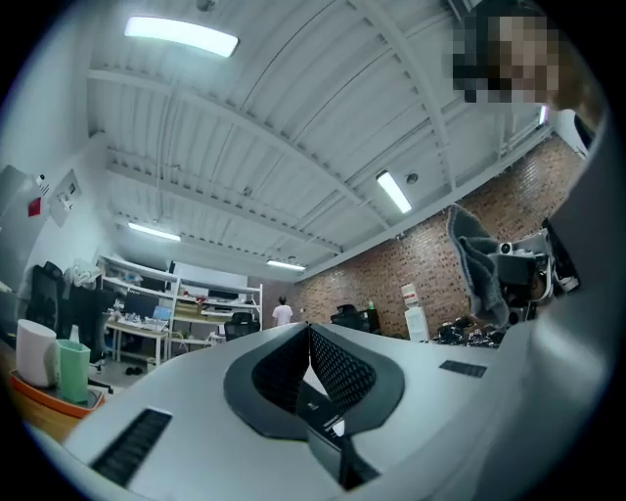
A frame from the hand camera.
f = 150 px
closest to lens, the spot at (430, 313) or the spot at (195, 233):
spot at (430, 313)
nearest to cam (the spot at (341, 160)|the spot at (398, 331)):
spot at (341, 160)
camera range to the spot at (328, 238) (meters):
4.03
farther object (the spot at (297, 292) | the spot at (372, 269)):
spot at (297, 292)
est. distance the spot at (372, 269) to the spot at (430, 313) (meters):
1.68
